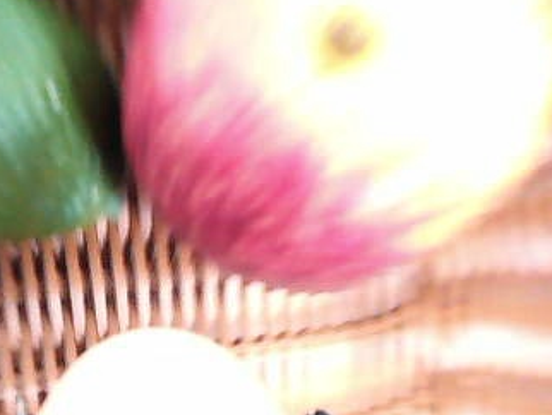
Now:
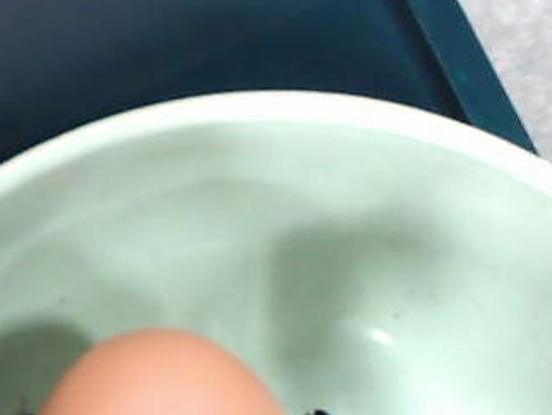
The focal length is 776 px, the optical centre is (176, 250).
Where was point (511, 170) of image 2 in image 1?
out of view
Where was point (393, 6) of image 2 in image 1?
out of view
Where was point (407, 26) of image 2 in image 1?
out of view
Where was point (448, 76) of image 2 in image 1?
out of view
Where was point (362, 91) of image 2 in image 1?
out of view
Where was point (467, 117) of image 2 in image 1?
out of view
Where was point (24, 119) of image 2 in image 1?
out of view
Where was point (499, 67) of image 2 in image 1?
out of view
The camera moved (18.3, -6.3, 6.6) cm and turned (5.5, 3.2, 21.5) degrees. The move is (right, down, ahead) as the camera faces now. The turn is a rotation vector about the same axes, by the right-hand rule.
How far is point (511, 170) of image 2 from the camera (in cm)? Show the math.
Same point in image 1: out of view, so can't triangulate
Estimated depth ~ 9.8 cm
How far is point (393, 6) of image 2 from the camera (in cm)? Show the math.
Same point in image 1: out of view, so can't triangulate
Estimated depth ~ 15.6 cm
